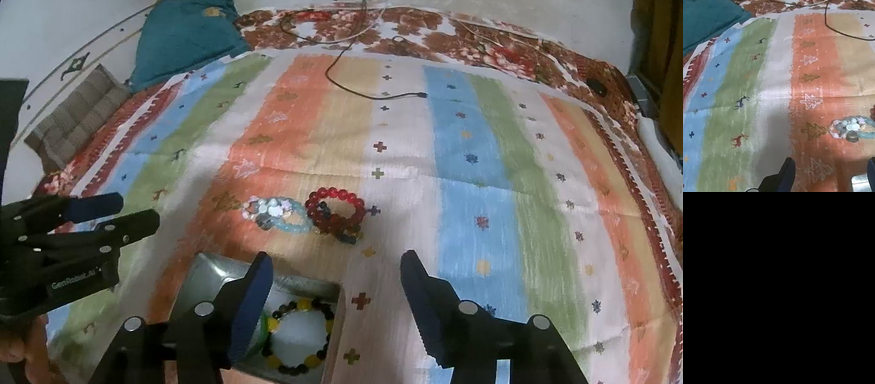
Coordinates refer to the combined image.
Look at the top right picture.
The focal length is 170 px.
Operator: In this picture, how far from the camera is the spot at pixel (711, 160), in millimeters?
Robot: Approximately 286 millimeters
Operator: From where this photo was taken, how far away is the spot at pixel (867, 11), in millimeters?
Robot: Approximately 542 millimeters
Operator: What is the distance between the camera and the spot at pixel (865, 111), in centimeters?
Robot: Approximately 27.6 centimeters
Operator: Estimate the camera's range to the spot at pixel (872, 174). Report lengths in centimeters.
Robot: Approximately 8.6 centimeters
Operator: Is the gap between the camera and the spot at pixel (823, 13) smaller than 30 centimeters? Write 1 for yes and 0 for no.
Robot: 0
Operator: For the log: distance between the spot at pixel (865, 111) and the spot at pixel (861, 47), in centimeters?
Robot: Approximately 20.5 centimeters
